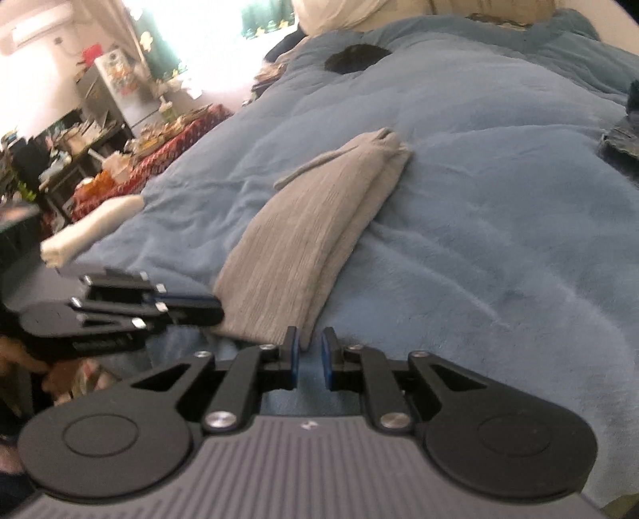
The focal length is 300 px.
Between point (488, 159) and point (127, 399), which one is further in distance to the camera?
point (488, 159)

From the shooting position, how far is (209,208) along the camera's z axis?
16.11 inches

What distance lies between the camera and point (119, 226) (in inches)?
17.77

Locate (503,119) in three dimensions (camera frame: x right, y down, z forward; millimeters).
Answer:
(212, -161, 255)

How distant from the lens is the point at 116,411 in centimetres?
4.9

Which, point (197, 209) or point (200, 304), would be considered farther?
point (197, 209)

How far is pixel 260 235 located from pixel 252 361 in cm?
16.1

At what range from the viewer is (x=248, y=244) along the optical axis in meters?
0.238

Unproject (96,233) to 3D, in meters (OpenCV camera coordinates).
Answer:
(-0.387, -0.053, 0.419)

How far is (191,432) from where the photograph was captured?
0.160 feet

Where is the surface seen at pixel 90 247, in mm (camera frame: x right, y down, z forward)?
(-397, -28, 412)

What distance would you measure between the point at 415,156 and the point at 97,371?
15.38 inches

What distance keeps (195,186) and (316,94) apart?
16.71 inches

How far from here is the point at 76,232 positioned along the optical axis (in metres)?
0.395

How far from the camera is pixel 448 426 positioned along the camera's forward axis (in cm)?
4.9

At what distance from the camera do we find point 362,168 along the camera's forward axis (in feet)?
0.773

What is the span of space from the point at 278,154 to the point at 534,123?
1.216ft

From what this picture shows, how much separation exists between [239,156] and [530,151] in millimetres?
471

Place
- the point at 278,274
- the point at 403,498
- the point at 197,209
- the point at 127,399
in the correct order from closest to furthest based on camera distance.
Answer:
the point at 403,498 → the point at 127,399 → the point at 278,274 → the point at 197,209

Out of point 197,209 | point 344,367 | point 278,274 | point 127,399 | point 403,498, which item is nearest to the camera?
point 403,498

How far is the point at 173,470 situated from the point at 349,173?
9.06 inches

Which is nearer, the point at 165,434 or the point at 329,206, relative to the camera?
the point at 165,434

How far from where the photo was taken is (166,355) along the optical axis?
0.223 meters
